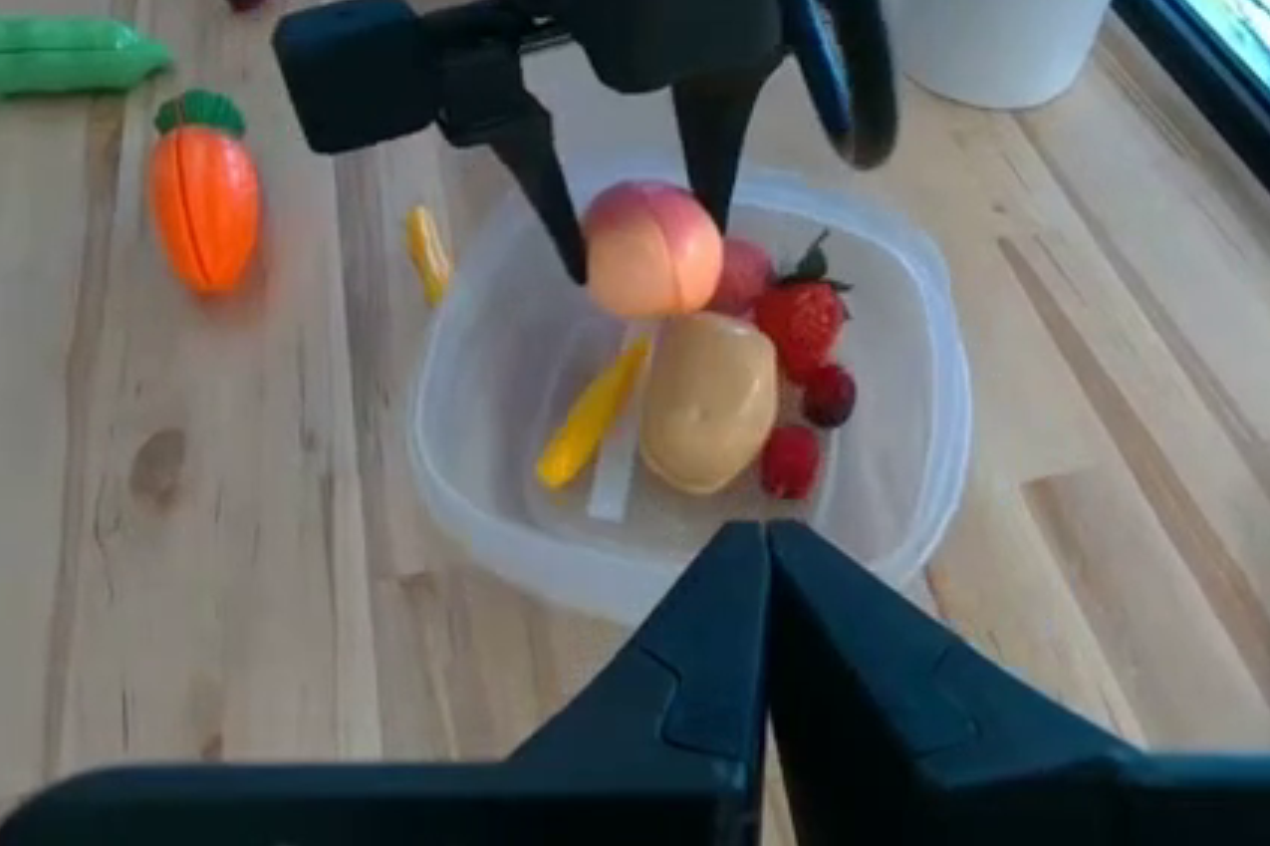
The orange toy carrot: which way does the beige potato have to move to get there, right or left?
Left
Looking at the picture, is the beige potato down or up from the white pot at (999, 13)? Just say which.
Down
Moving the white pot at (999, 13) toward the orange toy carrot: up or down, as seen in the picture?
Down
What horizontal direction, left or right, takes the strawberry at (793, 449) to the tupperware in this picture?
Left
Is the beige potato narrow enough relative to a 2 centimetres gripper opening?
No
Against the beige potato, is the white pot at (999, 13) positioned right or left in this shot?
Right
